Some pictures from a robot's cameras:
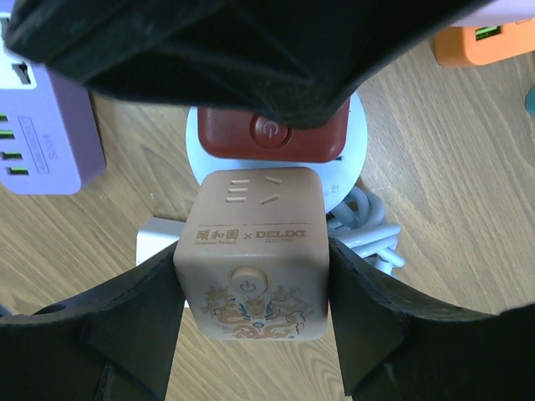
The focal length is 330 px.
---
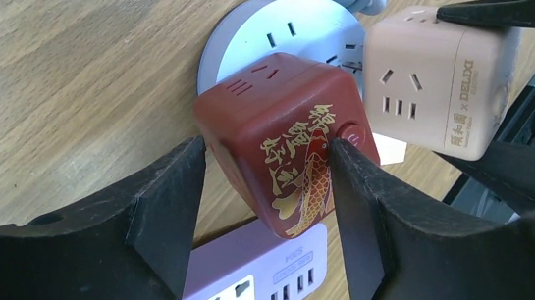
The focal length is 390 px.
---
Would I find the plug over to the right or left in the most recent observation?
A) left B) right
B)
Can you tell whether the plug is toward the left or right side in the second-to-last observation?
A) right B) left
B)
